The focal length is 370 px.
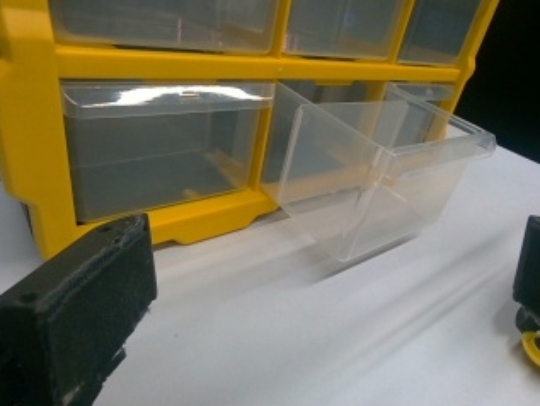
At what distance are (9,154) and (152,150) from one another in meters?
0.068

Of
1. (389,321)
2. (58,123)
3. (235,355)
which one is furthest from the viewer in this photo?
(389,321)

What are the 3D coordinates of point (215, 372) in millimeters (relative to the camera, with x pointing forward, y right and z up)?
(181, -26, -82)

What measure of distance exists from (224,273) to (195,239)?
0.033 m

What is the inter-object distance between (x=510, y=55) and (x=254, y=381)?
0.956 m

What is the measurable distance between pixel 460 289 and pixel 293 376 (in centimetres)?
15.1

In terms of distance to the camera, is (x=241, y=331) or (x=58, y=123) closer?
(x=58, y=123)

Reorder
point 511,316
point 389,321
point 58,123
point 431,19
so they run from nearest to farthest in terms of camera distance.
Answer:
point 58,123, point 389,321, point 511,316, point 431,19

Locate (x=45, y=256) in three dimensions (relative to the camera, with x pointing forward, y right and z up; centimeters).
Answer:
(20.1, -11.6, -2.8)

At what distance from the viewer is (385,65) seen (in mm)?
290

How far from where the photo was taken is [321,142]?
216mm

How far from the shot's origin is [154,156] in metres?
0.217

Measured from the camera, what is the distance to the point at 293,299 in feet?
0.749

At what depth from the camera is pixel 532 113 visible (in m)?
0.795

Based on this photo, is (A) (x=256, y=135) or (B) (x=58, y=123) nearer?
(B) (x=58, y=123)

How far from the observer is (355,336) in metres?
0.211

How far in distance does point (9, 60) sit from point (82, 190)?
0.074 metres

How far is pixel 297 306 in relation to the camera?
0.224m

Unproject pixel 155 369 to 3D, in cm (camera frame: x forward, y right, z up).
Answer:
(17.9, -5.3, -7.8)

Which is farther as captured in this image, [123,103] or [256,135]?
[256,135]

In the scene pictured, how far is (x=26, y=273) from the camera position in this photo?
0.214 m

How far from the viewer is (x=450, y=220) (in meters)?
0.340

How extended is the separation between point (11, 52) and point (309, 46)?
0.163 metres
